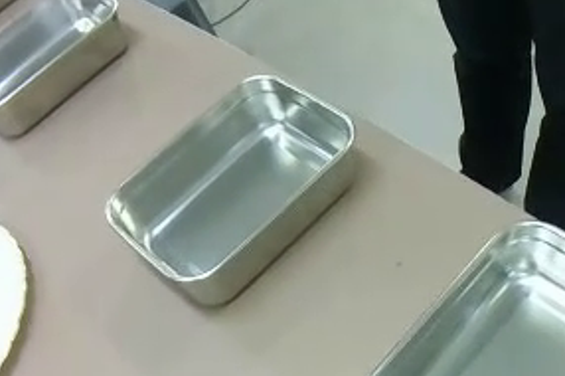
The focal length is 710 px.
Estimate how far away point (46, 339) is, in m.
0.554
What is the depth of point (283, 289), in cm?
54.0
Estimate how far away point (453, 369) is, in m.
0.483
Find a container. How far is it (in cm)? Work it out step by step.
Pixel: (253, 173)
Endpoints: (153, 266), (320, 104)
Span in the image = √((320 - 153)² + (266 - 104)²) = 233 px
True span ≈ 19.0 cm
Depth = focal length × true span / span in the image = 710 × 19.0 / 233 = 57.9 cm
